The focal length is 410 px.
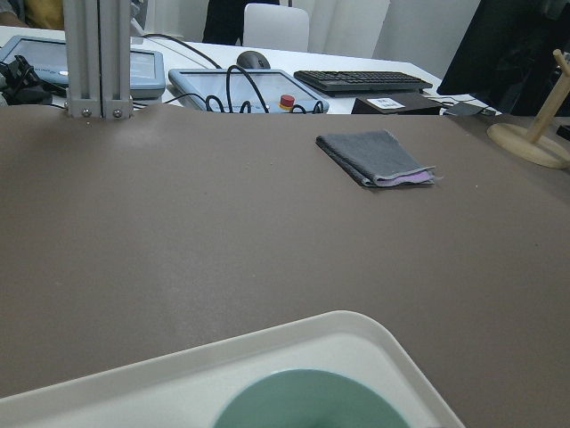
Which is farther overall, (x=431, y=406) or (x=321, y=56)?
(x=321, y=56)

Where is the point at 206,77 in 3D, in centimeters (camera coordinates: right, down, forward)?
(-16.9, -29.7, 88.4)

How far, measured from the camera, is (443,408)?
25.9 cm

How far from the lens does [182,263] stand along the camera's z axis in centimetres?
32.6

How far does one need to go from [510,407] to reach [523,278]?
169mm

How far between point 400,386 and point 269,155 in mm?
310

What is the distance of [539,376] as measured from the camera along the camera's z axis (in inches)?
12.38

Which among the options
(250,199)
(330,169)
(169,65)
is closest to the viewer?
(250,199)

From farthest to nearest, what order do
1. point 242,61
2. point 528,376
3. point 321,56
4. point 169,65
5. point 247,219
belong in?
point 321,56 → point 242,61 → point 169,65 → point 247,219 → point 528,376

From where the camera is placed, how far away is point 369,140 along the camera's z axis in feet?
1.913

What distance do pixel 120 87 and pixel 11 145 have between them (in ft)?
0.429

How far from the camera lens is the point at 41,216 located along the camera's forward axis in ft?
1.093

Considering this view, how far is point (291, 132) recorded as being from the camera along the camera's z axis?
0.576 meters

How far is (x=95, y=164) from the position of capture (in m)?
0.407

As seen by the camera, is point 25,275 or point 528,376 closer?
point 25,275

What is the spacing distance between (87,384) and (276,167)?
317mm

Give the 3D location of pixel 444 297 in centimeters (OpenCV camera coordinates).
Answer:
(14.0, 7.1, 36.4)

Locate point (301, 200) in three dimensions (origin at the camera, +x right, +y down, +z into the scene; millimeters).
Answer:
(17, -17, 439)

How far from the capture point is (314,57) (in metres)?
1.336

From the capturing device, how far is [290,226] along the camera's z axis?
0.398 meters

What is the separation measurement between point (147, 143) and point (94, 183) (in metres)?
0.096

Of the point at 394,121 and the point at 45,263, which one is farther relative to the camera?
the point at 394,121

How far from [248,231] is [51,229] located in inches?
6.27
